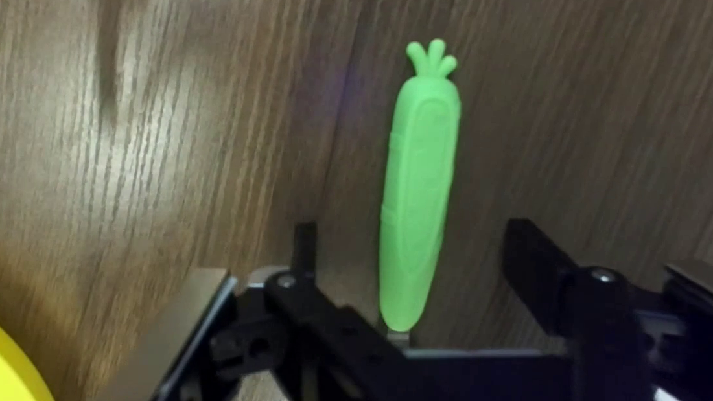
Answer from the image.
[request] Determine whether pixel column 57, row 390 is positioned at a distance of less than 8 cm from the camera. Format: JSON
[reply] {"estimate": false}
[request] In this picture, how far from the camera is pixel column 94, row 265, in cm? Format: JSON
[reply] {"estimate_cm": 16}
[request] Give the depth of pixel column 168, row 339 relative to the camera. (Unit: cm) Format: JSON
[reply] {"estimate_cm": 9}
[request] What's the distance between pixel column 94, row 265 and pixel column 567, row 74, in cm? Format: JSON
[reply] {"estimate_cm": 17}
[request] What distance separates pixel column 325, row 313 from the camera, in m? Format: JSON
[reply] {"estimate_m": 0.10}
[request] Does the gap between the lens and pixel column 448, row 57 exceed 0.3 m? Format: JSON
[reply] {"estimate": false}
